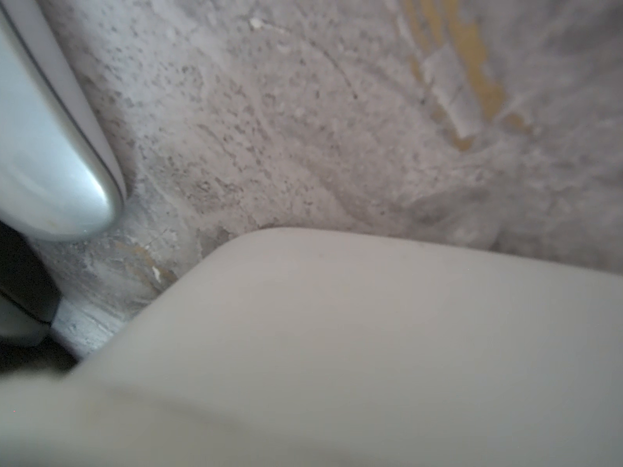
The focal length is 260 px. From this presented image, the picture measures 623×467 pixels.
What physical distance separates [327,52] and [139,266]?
97 mm

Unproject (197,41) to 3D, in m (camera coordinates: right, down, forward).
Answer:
(-0.029, -0.045, 0.063)

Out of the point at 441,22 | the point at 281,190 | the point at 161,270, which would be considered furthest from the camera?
the point at 161,270

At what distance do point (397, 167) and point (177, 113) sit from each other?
62mm

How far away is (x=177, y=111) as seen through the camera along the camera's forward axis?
0.071 metres

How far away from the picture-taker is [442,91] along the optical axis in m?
0.061

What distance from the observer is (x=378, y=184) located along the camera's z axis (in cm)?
7.1

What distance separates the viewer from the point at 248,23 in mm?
60

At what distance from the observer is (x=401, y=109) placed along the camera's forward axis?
6.3 centimetres

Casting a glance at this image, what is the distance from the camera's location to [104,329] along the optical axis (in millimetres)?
120

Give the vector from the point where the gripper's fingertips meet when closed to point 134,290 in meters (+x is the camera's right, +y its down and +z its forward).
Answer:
(-0.067, -0.027, 0.010)

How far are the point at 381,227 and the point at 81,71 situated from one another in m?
0.097

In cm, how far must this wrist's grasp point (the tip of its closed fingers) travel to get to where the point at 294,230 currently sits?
5.4

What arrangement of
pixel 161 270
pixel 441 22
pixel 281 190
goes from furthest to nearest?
pixel 161 270 → pixel 281 190 → pixel 441 22

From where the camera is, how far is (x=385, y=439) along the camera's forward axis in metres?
0.041

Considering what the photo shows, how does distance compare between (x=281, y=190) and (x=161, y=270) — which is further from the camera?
(x=161, y=270)

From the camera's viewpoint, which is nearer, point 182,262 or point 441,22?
point 441,22

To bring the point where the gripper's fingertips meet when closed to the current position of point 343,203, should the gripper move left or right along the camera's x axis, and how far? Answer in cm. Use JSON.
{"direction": "right", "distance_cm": 1.8}

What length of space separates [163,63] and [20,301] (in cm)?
11.0

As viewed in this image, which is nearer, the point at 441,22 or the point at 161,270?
the point at 441,22

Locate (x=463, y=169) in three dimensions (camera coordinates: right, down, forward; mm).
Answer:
(36, -14, 66)

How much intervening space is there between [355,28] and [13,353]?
0.192 metres

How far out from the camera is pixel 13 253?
0.095 meters

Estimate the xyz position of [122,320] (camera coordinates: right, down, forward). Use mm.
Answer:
(-89, 38, 115)

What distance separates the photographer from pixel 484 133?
63mm

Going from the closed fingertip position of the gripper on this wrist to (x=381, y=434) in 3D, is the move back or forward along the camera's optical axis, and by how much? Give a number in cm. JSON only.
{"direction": "back", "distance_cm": 5.4}

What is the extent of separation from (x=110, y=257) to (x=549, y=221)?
14.3 centimetres
